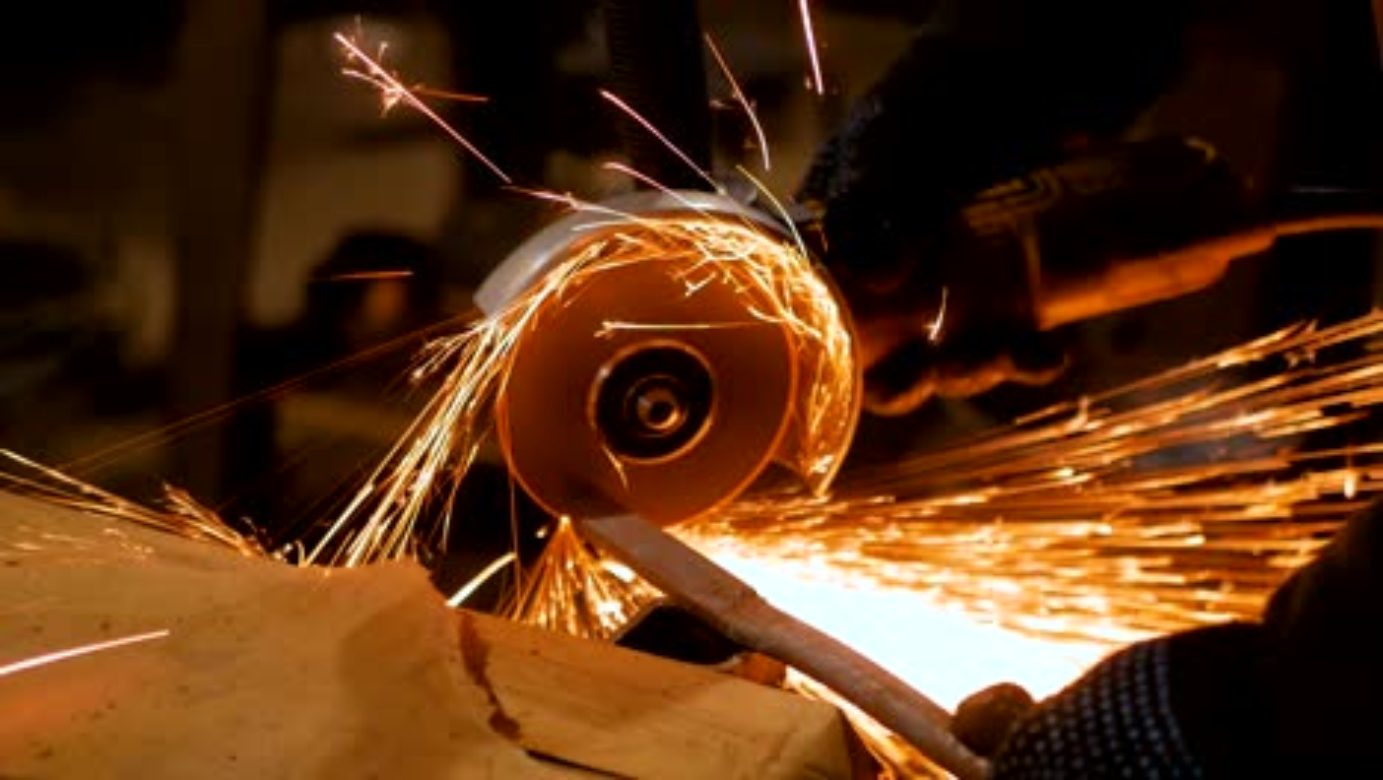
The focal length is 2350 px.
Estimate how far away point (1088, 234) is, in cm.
95.5
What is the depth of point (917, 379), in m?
0.968
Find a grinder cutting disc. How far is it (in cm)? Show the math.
Position in the image: (645, 394)
Opposite edges: (500, 432), (793, 358)
Size in pixels = √((793 - 500)² + (432 - 358)²) = 302 px
True size ≈ 12.3 cm
Depth = focal length × true size / size in pixels = 2350 × 12.3 / 302 = 95.7 cm
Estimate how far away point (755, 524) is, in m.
1.097
